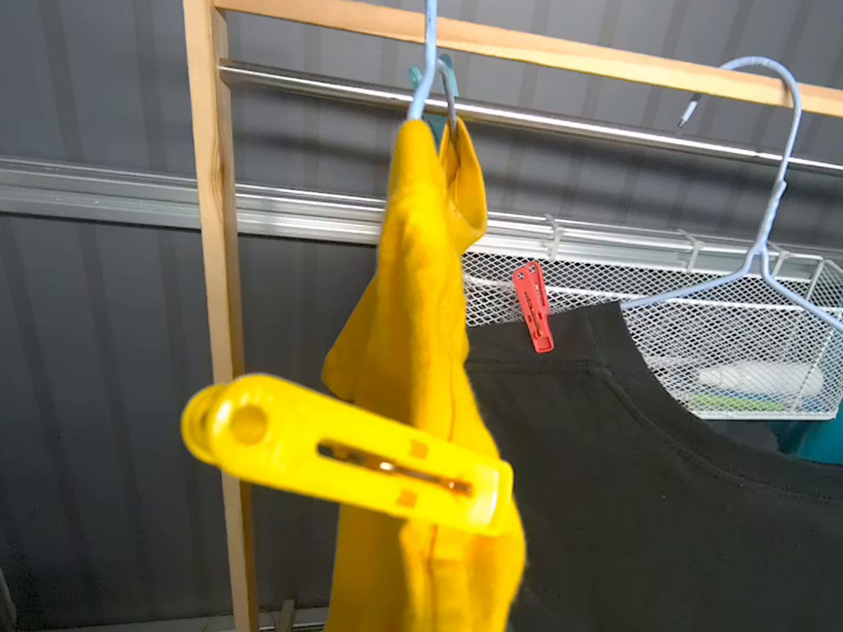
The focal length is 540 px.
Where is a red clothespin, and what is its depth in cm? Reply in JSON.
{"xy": [525, 277], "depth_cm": 34.0}
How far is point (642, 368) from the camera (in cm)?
32.7
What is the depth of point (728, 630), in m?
0.36
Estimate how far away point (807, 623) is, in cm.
33.0
